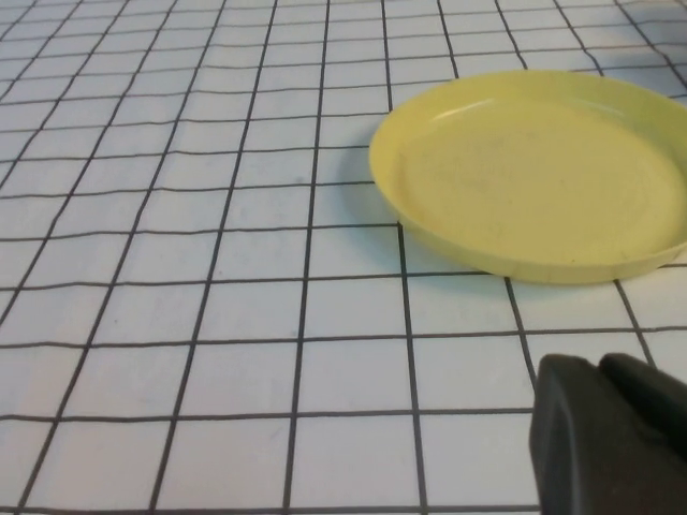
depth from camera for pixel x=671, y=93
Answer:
Around 425mm
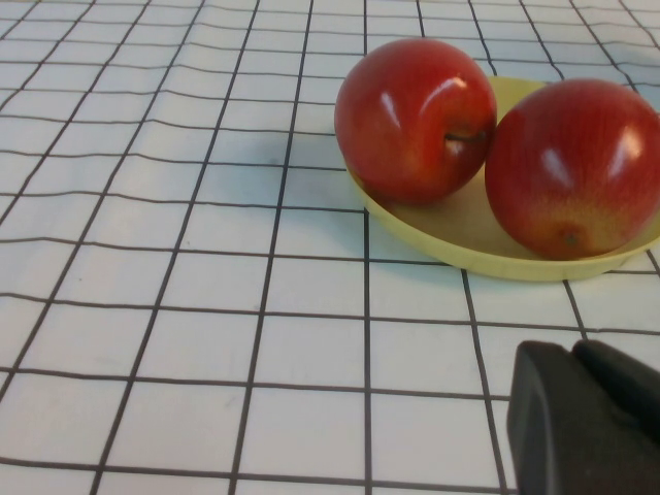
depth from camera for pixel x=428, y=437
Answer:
Around 243mm
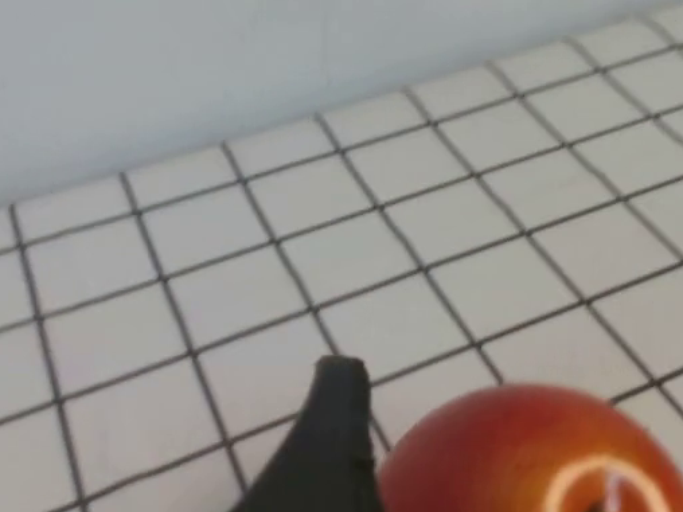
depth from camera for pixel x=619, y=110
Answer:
Around 395mm
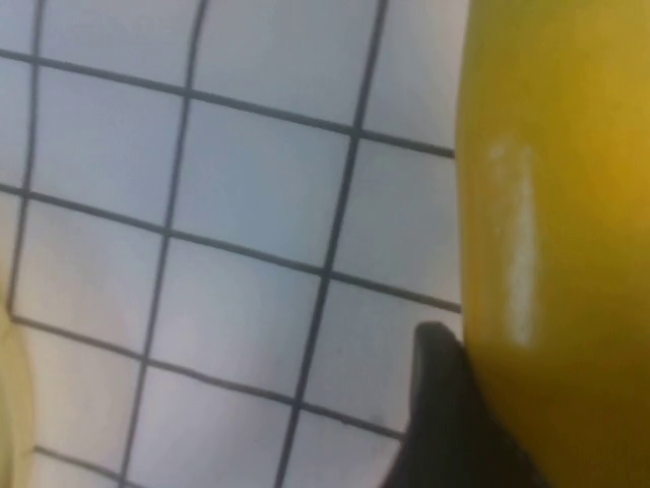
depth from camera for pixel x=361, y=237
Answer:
Around 200mm
